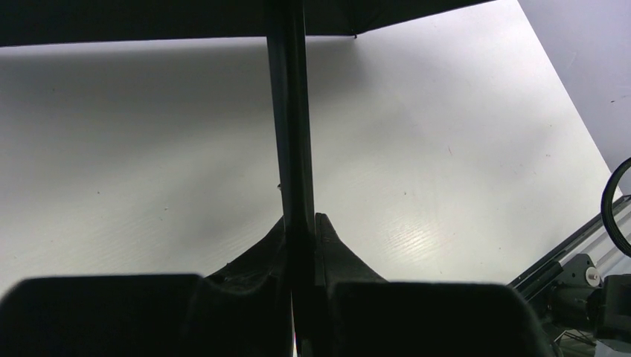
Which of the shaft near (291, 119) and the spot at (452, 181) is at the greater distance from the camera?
The spot at (452, 181)

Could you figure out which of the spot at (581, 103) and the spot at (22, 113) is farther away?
The spot at (581, 103)

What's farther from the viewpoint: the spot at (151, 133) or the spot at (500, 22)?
The spot at (500, 22)

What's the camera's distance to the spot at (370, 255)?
41.7 cm

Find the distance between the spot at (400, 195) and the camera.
44.6 cm

